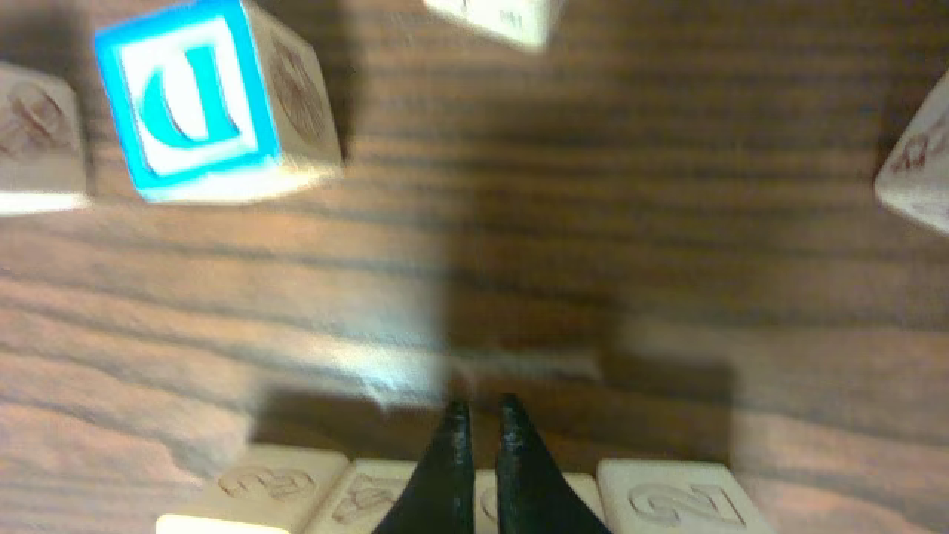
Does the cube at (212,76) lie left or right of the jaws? left
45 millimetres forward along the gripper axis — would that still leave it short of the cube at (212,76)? no
